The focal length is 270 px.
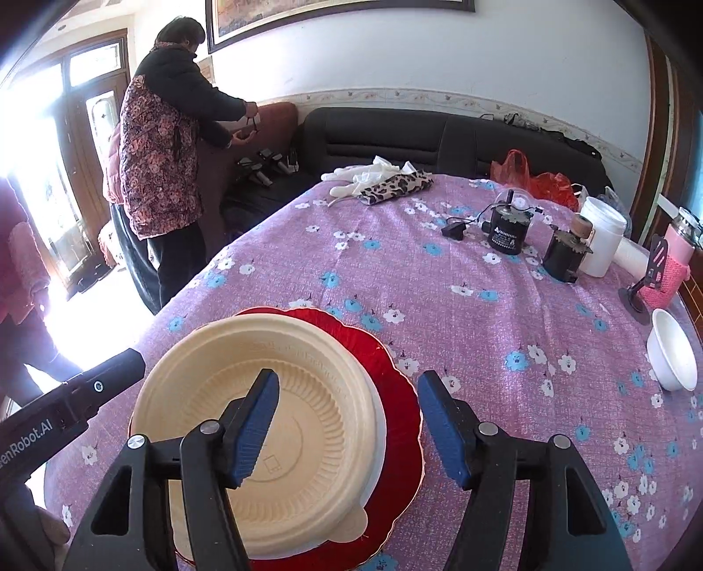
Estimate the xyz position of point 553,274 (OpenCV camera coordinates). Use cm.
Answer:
(28.9, -4.0, 29.5)

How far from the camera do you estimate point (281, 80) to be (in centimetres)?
134.6

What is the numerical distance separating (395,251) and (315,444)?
0.872ft

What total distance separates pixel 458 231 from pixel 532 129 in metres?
1.34

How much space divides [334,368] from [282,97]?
2.00 metres

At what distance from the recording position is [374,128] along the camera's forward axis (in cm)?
121.6

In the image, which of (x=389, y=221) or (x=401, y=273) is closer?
(x=401, y=273)

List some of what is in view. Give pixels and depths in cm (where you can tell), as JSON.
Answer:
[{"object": "table", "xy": [440, 281], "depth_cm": 29.7}, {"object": "white plate", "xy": [380, 435], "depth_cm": 12.3}, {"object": "white jar", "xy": [602, 235]}, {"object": "small white bowl", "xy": [672, 356]}, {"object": "pink cup", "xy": [672, 272]}, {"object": "cream plastic bowl", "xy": [304, 432], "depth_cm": 15.7}]

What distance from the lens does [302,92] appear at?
1375mm

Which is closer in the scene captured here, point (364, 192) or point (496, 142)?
point (364, 192)

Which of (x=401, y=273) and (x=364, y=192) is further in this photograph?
(x=364, y=192)

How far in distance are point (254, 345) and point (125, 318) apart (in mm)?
1807

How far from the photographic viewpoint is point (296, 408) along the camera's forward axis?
6.64 inches

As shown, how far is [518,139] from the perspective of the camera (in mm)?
962

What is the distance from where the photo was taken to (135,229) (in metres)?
0.71

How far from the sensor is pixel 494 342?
0.23 m

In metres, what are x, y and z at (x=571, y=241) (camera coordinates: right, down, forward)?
(0.304, -0.083, 0.264)

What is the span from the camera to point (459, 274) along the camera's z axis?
30.8 centimetres
